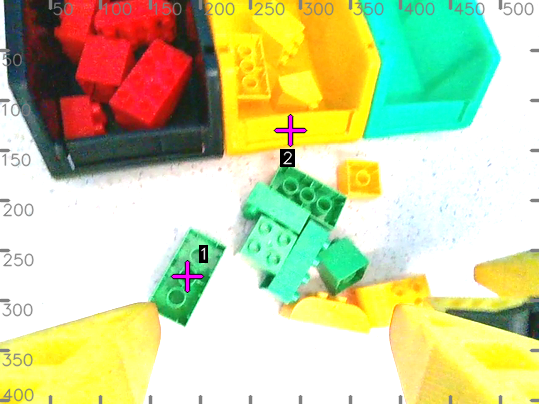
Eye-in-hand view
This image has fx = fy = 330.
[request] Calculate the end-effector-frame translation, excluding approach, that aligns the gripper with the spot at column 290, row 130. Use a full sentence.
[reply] To line the gripper up with the spot at column 290, row 130, it should move 1.2cm to the right and 0.5cm up.
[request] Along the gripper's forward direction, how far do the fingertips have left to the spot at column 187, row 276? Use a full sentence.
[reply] The remaining forward travel before the fingers are even with the spot at column 187, row 276 is 12.0cm.
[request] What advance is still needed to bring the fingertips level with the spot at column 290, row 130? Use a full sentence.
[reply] The axial distance from the jaws to the spot at column 290, row 130 is 19.0cm.
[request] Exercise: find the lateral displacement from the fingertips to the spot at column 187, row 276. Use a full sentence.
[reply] The off-center distance of the spot at column 187, row 276 from the gripper centerline is 6.3cm to the left.
